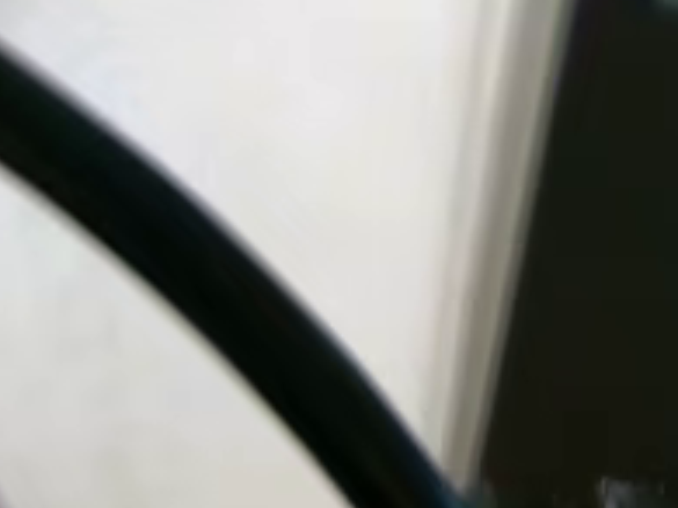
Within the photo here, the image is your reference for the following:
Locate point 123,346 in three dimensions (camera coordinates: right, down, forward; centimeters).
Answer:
(-13.0, 5.6, 76.0)

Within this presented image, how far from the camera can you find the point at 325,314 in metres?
0.657

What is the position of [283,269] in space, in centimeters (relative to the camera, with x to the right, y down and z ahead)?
(-2.7, 0.7, 63.4)

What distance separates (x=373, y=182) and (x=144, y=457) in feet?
1.368

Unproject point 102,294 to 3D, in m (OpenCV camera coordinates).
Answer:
(-0.135, 0.022, 0.716)

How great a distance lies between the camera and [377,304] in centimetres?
63.2

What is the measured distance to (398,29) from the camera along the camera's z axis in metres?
0.465

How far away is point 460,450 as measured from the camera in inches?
31.15

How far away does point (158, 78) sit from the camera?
1.768 feet

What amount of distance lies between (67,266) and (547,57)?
0.333 meters

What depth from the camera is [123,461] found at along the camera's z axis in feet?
2.983

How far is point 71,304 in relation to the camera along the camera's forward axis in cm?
73.8

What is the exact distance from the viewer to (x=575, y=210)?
2.310ft

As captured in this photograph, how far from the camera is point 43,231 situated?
677 millimetres
